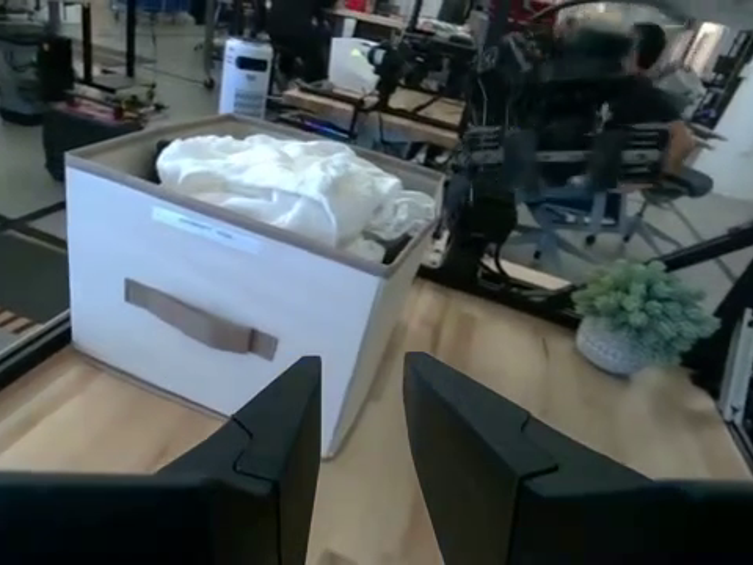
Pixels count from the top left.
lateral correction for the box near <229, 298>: Left
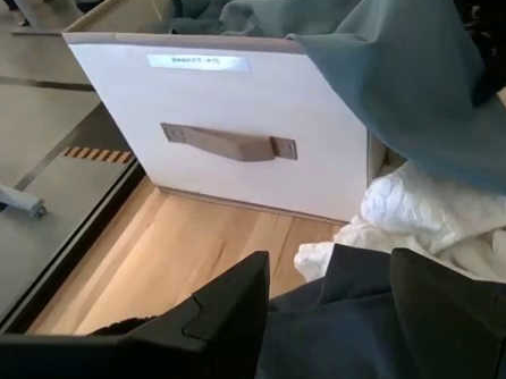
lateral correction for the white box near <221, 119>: Left
